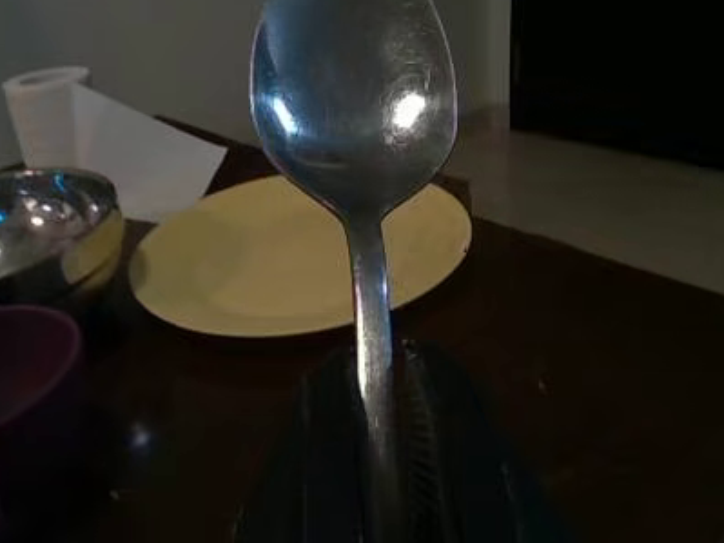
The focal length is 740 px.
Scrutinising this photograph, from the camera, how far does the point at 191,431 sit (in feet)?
1.12

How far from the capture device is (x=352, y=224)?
122 mm

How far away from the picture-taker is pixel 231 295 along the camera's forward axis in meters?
0.45

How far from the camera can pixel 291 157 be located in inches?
4.82

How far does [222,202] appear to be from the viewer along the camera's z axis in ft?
1.78

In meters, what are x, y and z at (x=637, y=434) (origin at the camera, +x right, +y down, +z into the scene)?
(0.114, 0.068, 0.318)

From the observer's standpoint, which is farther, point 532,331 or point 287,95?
point 532,331

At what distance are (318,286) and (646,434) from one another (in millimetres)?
206

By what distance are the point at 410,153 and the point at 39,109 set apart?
545mm

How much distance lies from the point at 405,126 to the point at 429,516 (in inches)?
2.62

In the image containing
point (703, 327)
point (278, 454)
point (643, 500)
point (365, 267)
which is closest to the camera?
point (278, 454)

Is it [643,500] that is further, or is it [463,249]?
[463,249]

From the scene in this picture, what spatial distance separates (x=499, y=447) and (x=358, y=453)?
0.052 feet

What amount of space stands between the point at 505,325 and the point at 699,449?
11.7 centimetres

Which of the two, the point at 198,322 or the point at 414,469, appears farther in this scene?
the point at 198,322

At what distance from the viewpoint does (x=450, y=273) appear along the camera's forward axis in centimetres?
42.4

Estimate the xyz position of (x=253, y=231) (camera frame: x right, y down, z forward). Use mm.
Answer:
(-78, -28, 518)

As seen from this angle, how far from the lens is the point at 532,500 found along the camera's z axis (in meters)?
0.08

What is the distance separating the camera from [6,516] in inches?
10.66

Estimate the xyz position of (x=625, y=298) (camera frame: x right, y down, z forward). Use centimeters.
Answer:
(14.1, 1.5, 41.3)

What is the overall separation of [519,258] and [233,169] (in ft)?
0.88

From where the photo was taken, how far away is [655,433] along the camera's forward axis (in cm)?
31.8

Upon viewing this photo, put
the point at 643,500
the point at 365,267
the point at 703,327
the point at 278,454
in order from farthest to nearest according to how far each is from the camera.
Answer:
1. the point at 703,327
2. the point at 643,500
3. the point at 365,267
4. the point at 278,454
